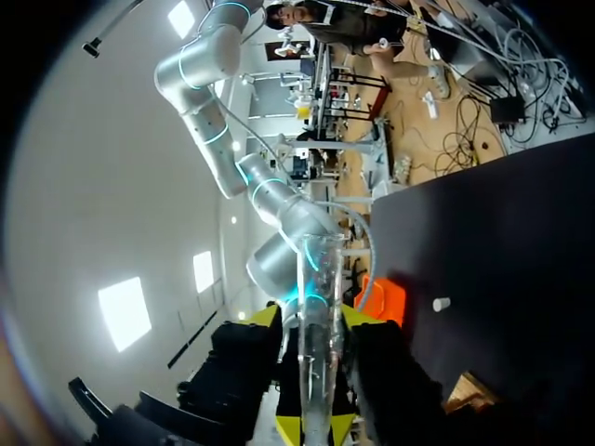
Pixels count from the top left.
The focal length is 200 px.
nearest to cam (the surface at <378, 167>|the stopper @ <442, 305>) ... The stopper @ <442, 305>
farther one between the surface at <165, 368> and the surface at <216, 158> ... The surface at <165, 368>
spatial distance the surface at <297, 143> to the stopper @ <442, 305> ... 2.26 metres
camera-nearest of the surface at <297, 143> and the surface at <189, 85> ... The surface at <189, 85>
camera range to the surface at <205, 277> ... 2.97 metres
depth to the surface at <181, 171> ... 2.26 metres
